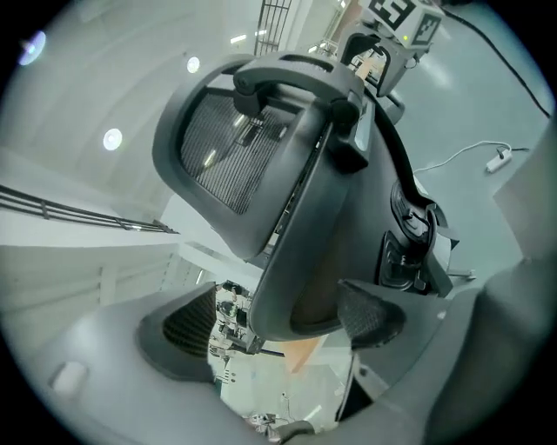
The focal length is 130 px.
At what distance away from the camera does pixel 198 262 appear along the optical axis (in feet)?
7.067

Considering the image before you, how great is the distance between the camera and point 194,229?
2.885 m

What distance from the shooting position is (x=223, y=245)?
291.3 centimetres

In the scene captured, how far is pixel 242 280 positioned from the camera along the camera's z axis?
208.7cm

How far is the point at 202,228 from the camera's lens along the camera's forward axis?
2.910 meters

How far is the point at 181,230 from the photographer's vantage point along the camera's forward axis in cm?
284.6

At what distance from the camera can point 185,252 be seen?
2169 mm

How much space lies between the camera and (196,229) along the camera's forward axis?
9.480 feet

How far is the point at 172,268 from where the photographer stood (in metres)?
2.365
